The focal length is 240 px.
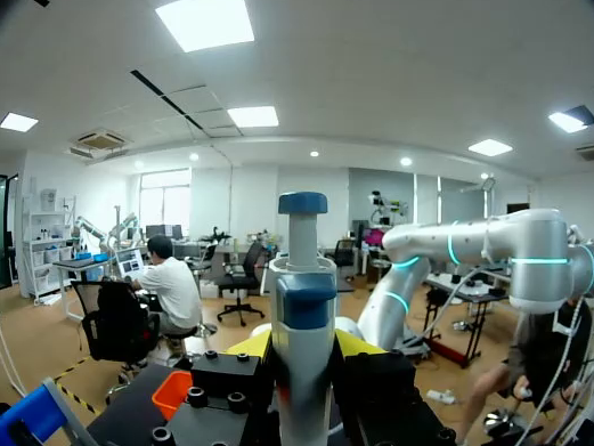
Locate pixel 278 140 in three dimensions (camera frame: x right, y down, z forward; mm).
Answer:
(-289, -1304, 3683)

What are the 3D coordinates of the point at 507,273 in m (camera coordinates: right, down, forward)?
(2.727, 0.585, 2.193)

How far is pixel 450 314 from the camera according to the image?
9.654 feet

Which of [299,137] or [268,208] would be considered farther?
[268,208]

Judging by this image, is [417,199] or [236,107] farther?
[417,199]

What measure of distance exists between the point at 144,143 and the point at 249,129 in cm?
193.6

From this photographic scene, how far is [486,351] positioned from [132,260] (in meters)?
3.741

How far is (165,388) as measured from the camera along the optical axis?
451 millimetres

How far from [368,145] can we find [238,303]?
3080mm

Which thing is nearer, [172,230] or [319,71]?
[319,71]

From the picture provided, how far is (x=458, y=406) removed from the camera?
1063 mm

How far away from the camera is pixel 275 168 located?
523.7 cm

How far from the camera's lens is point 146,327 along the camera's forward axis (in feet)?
4.029

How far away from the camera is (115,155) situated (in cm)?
352.5

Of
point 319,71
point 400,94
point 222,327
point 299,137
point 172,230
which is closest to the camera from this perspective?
point 319,71

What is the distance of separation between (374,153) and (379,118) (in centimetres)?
130.5

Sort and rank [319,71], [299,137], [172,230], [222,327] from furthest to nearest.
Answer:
[172,230], [299,137], [222,327], [319,71]

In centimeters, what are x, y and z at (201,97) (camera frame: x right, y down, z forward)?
(-107.2, -142.9, 231.5)

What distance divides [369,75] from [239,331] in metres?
2.972

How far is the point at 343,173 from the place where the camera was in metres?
5.324

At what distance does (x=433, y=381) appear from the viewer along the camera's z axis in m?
1.450

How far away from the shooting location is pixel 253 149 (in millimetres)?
4184

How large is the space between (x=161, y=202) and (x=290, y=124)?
3935 mm
